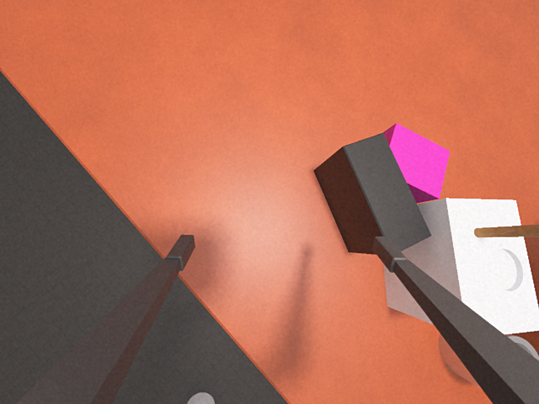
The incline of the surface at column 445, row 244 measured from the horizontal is 90 deg.
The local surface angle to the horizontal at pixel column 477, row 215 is 0 deg.
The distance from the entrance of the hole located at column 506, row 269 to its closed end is 0.3 cm.
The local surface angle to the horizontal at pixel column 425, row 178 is 0 deg.
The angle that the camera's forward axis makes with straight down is 15 deg.
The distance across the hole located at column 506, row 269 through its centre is 2.6 cm.
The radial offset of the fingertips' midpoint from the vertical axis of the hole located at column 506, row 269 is 14.6 cm.
